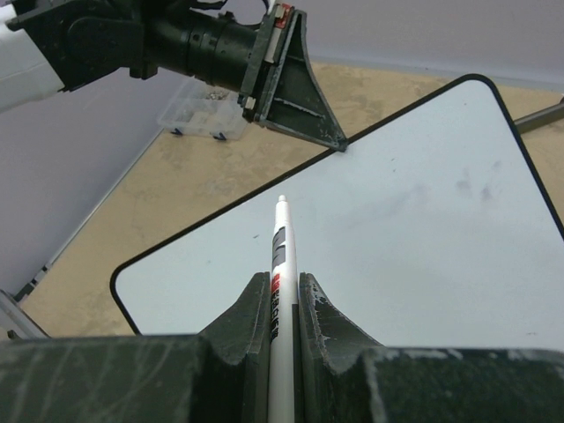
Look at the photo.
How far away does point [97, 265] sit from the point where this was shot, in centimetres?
70 centimetres
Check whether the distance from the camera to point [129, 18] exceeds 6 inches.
Yes
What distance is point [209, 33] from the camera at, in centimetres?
32 centimetres
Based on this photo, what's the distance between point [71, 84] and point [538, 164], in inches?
22 inches
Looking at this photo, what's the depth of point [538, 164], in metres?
0.51 metres
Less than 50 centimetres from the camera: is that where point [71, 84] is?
Yes
